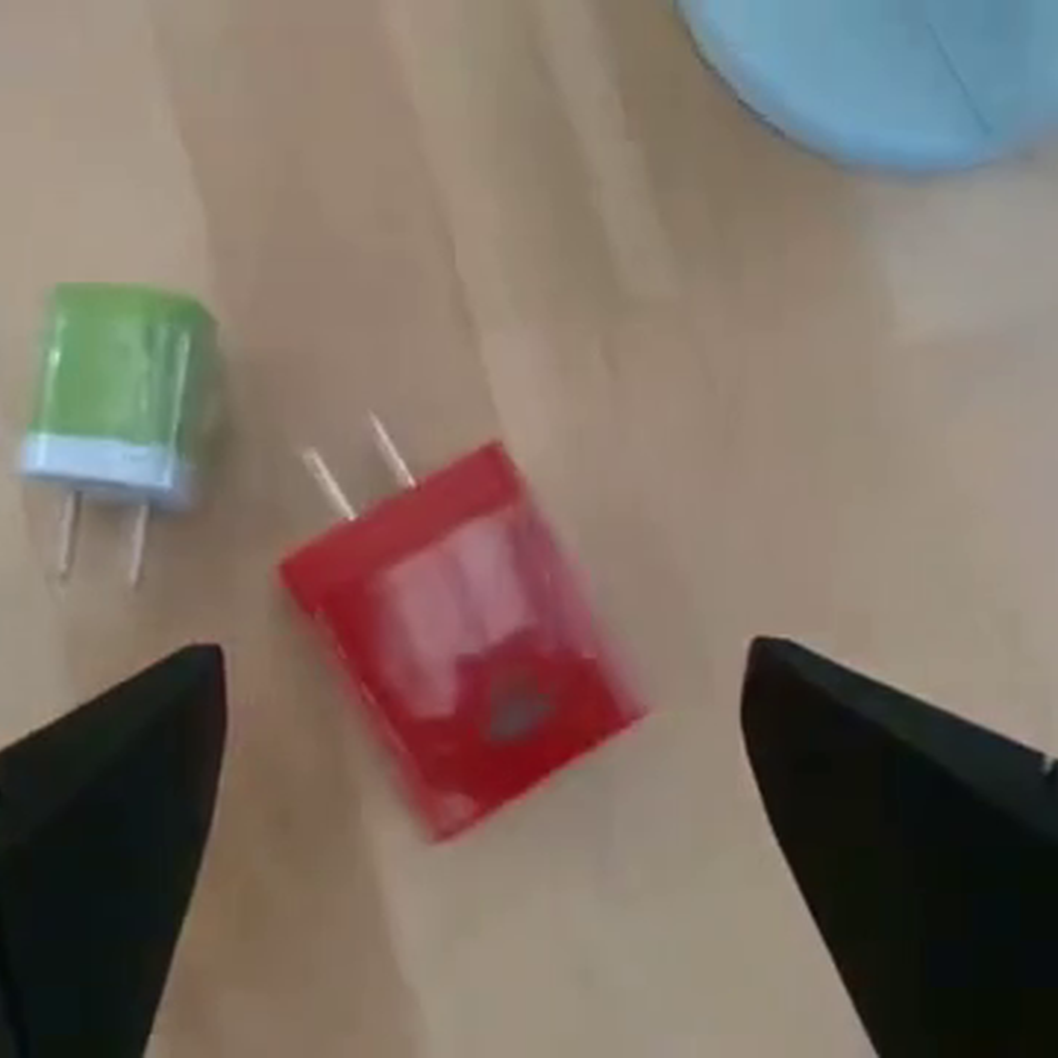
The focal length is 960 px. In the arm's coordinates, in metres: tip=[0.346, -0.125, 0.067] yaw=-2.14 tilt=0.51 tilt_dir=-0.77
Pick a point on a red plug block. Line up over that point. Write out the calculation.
Red plug block: at (462, 636)
Where the gripper would land: (427, 675)
Gap right in the image: about 0.007 m
Gap up in the image: about 0.007 m
Image right, in the arm's axes = (cos(yaw), sin(yaw)) = (cos(-2.14), sin(-2.14)) = (-0.539, -0.842)
Image up, in the arm's axes = (-sin(yaw), cos(yaw)) = (0.842, -0.539)
Move = gap right * image right + gap up * image up = 0.007 * (-0.539, -0.842) + 0.007 * (0.842, -0.539) = (0.002, -0.010) m
New position = tip + move = (0.346, -0.125) + (0.002, -0.010) = (0.348, -0.135) m
Length of the move = sqrt(0.002^2 + (-0.010)^2) = 0.010 m
Lined up before the move (within 0.02 m)? 0.010 < 0.02, so yes
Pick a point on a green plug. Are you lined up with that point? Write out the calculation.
Green plug: at (119, 398)
Where the gripper would land: (427, 675)
Gap right in the image: about -0.053 m
Gap up in the image: about 0.046 m
Image right, in the arm's axes = (cos(yaw), sin(yaw)) = (cos(-2.14), sin(-2.14)) = (-0.539, -0.842)
Image up, in the arm's axes = (-sin(yaw), cos(yaw)) = (0.842, -0.539)
Move = gap right * image right + gap up * image up = -0.053 * (-0.539, -0.842) + 0.046 * (0.842, -0.539) = (0.067, 0.020) m
New position = tip + move = (0.346, -0.125) + (0.067, 0.020) = (0.413, -0.105) m
Length of the move = sqrt(0.067^2 + 0.020^2) = 0.070 m
Lined up (within 0.02 m)? 0.070 >= 0.02, so no
